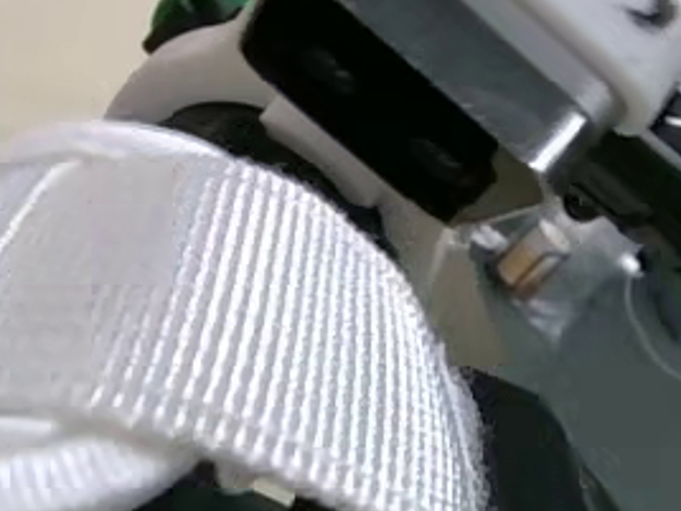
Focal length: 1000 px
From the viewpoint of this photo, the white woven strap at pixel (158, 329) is 62 mm away.
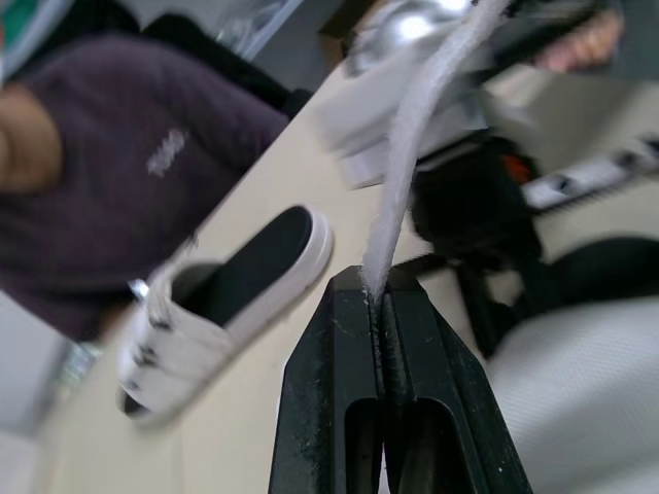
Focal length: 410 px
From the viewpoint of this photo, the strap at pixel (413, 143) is 75 mm away.
